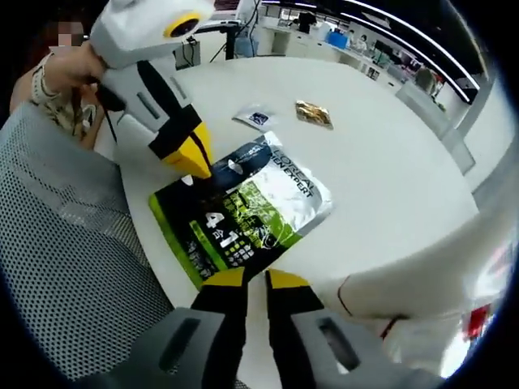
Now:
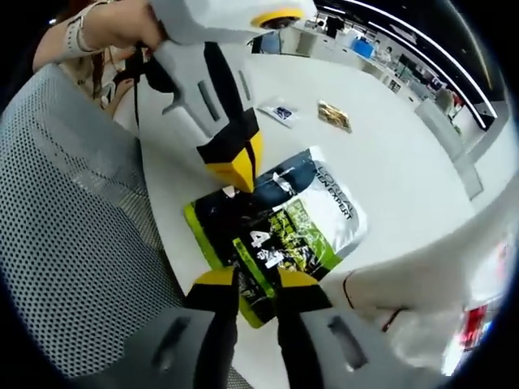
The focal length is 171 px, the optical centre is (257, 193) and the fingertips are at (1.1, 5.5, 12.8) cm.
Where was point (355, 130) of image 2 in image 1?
[336, 126]
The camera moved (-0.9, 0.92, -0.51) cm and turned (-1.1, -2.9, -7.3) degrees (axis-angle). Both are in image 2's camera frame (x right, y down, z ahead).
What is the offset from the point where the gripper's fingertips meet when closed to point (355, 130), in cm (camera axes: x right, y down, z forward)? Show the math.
Match in image 1: (336, 126)
Lens distortion: too large to triangulate
Depth ≈ 24.7 cm
Right of the camera ≈ 17.0 cm
Down from the camera ≈ -10.9 cm
From the fingertips = (right, down, depth) - fingertips = (17.0, -10.9, 24.7) - (1.1, 5.5, 12.8) = (15.9, -16.4, 11.9) cm
Between the fingers? no
